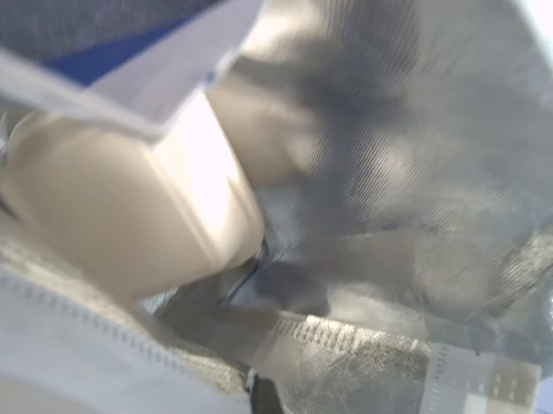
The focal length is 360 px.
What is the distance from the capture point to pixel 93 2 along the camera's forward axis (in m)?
0.30

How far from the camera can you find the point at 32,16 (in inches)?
10.44

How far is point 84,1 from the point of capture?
0.956 ft

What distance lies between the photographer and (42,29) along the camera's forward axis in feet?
0.89
